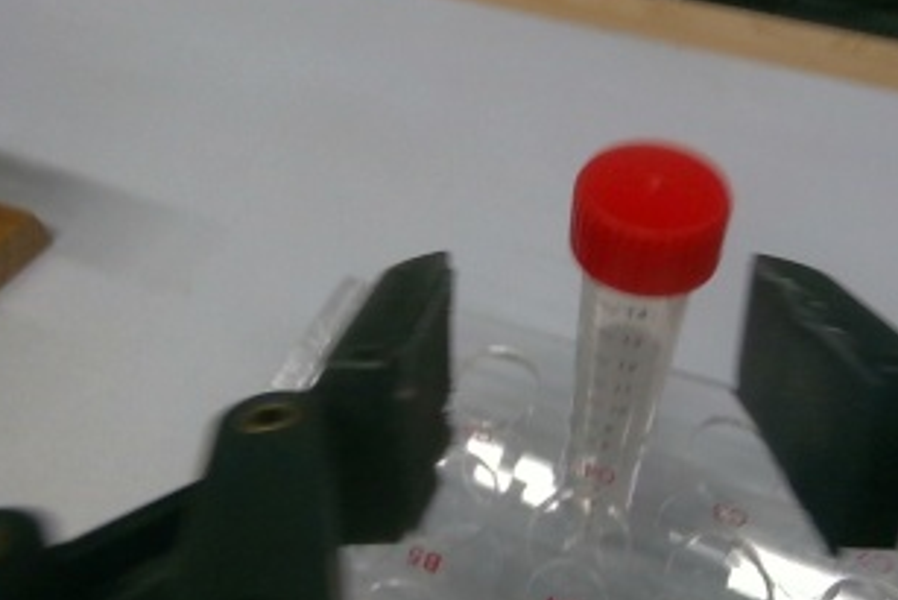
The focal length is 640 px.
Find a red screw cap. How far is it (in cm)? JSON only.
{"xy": [650, 218], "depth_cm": 7.9}
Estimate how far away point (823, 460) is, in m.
0.076
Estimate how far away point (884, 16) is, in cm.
167.0
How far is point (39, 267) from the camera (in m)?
0.240
